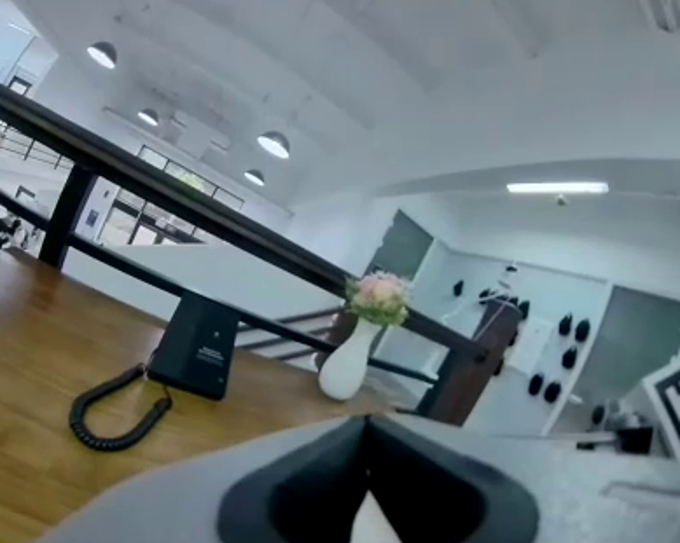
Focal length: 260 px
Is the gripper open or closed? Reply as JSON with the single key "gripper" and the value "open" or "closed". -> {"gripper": "closed"}
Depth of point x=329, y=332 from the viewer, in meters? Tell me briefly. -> About 2.77 metres.
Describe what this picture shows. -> A tilted wide-angle view from a gripper shows a wooden surface with a black telephone-like device with a coiled cord and a white vase of pink flowers beside a dark railing, in a bright white room with hanging lamps.
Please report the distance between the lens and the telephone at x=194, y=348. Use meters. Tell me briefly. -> The depth is 0.41 metres.
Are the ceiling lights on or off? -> They are on.
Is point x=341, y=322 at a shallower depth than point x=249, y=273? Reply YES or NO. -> NO
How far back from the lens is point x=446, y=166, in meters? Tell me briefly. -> Its depth is about 2.31 metres.
